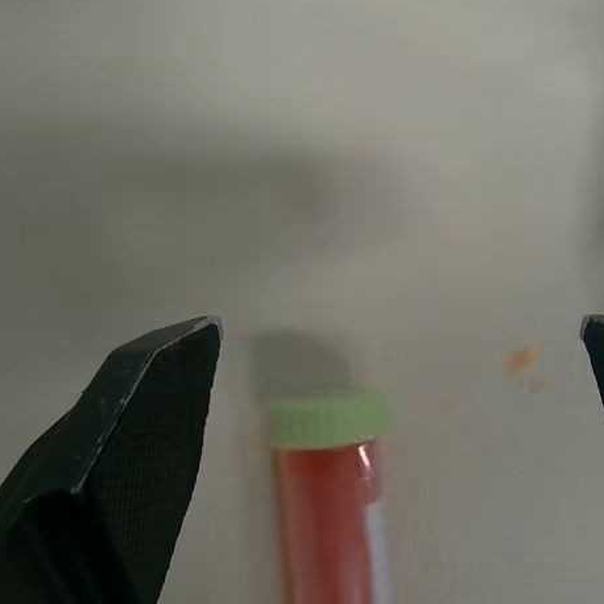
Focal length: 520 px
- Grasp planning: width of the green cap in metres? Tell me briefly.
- The green cap: about 0.013 m.
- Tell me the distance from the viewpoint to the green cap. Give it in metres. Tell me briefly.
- About 0.143 m from the camera.
